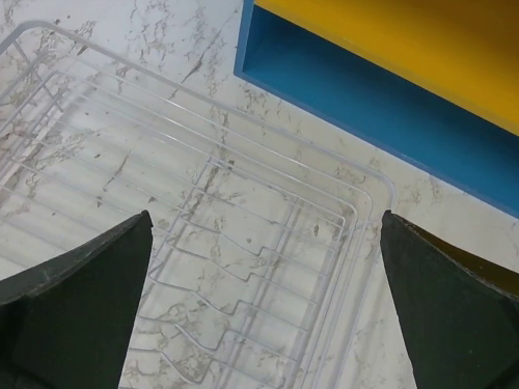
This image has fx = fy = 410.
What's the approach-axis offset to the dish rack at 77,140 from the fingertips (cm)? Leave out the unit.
25.3
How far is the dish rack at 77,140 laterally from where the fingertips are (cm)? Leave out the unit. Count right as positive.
-22.3
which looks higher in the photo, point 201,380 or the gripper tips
the gripper tips
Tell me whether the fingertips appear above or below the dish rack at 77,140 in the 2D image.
below
